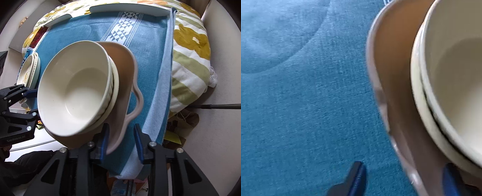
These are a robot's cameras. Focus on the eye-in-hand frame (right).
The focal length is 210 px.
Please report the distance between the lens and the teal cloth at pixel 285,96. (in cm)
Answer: 16.5 cm.
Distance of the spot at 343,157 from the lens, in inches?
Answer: 6.0 in.
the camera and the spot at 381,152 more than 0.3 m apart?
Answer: Nope.
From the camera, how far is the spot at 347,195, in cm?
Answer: 8.9 cm.
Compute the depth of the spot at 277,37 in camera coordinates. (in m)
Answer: 0.177 m.
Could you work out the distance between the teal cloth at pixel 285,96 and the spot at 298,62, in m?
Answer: 0.030 m.
